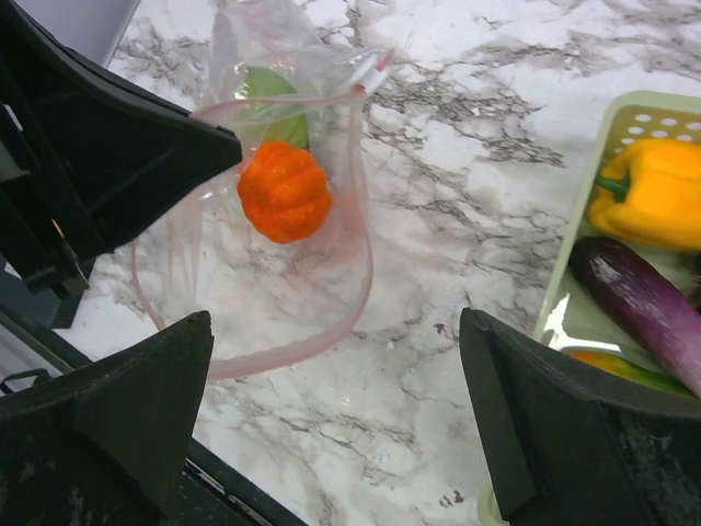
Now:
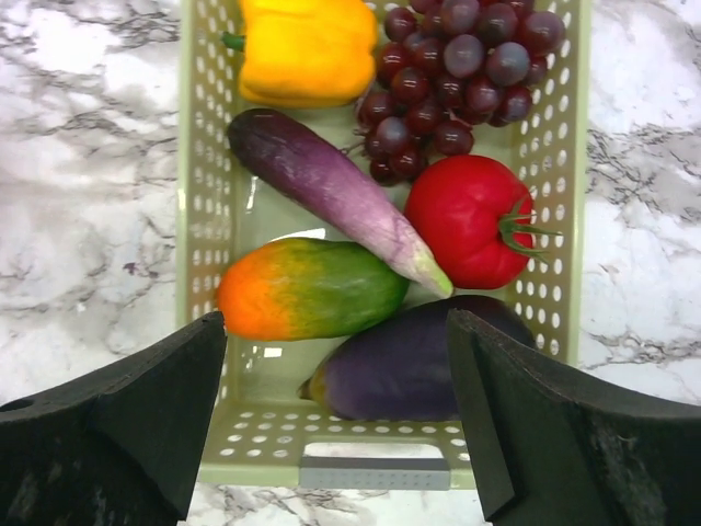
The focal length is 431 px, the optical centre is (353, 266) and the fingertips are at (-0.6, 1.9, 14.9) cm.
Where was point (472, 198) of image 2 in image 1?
out of view
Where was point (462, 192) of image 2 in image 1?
out of view
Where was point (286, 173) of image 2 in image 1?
[628, 301]
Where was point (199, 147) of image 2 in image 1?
[565, 261]
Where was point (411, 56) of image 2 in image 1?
out of view
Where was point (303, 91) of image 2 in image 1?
[666, 238]
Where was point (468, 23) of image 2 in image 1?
out of view
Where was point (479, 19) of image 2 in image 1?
out of view
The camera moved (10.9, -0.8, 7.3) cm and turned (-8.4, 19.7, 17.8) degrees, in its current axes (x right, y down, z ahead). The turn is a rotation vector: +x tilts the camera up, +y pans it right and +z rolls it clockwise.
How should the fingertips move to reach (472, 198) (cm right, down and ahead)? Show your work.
Match in image 1: out of view, so can't triangulate
Depth: about 23.2 cm
Right of the camera = (x - centre x) * depth / focal length = (472 - 353) * 23.2 / 431 = 6.4 cm
Down from the camera = (y - centre y) * depth / focal length = (198 - 266) * 23.2 / 431 = -3.7 cm
Offset = (right, down, depth) - fingertips = (6.4, -3.7, 23.2) - (-0.6, 1.9, 14.9) = (7.0, -5.6, 8.3) cm
If I closed now, would that point be between the fingertips? no
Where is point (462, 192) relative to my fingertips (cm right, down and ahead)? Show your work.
Match in image 1: out of view, so can't triangulate
Depth: about 23.4 cm
Right of the camera = (x - centre x) * depth / focal length = (462 - 353) * 23.4 / 431 = 5.9 cm
Down from the camera = (y - centre y) * depth / focal length = (192 - 266) * 23.4 / 431 = -4.0 cm
Offset = (right, down, depth) - fingertips = (5.9, -4.0, 23.4) - (-0.6, 1.9, 14.9) = (6.5, -5.9, 8.5) cm
If I closed now, would that point be between the fingertips? no
